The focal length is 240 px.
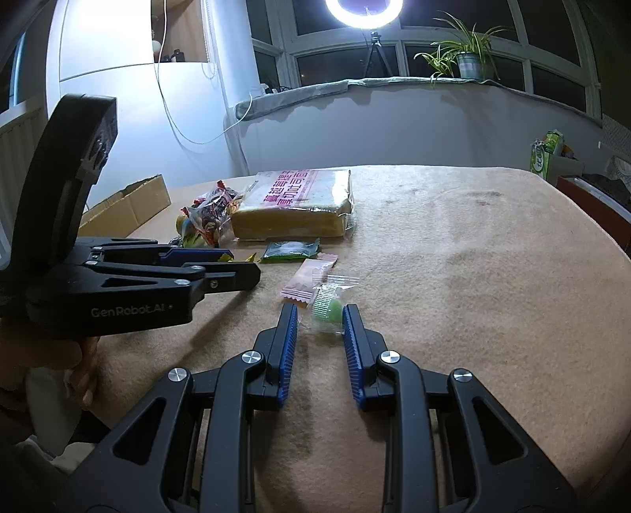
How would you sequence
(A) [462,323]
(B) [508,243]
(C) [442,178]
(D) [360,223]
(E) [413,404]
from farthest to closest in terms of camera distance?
(C) [442,178] > (D) [360,223] > (B) [508,243] > (A) [462,323] > (E) [413,404]

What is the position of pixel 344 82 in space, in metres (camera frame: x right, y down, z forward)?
(0.092, -0.528, 0.634)

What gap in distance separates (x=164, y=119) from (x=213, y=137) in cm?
22.7

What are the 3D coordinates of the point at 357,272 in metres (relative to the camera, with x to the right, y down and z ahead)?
(0.028, 0.015, 0.161)

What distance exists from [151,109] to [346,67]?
4.037 ft

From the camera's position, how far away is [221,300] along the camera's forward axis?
15.7cm

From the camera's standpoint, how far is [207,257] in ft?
0.557

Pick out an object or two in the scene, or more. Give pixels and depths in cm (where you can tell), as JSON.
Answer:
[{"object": "cardboard box", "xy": [126, 205], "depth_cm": 31.1}, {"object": "clear-wrapped green candy", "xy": [329, 306]}]

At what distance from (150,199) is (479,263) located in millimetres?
483

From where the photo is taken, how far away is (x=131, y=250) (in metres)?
0.133

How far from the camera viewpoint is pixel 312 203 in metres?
0.199

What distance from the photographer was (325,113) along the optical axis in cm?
71.3

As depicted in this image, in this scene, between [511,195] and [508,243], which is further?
[511,195]

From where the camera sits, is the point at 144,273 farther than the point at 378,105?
No

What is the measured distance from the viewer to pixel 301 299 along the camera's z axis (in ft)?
0.467

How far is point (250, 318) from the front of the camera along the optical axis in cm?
13.9

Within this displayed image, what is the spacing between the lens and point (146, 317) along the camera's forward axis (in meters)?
0.078
